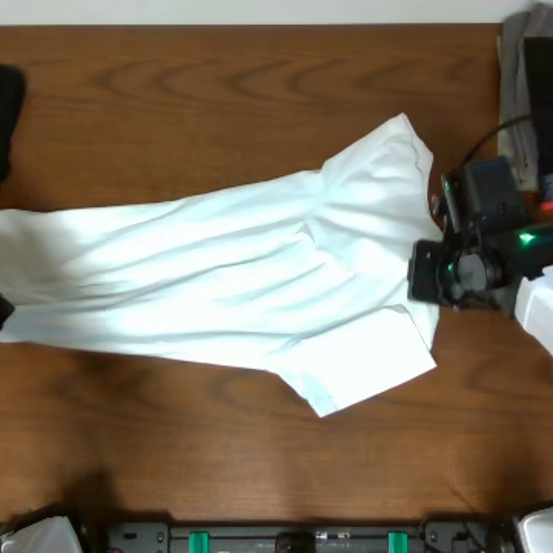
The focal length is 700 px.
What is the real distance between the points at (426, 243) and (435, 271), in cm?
3.1
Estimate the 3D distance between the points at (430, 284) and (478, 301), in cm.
5.5
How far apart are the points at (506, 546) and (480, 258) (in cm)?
31.3
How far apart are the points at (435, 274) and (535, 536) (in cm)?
26.9
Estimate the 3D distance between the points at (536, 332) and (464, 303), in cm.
18.8
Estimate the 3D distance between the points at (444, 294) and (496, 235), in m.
0.17
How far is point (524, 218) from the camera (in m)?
0.63
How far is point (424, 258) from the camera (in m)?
0.74
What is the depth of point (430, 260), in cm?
74.2
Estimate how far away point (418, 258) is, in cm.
74.0
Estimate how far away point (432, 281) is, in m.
0.74
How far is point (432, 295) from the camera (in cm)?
73.8
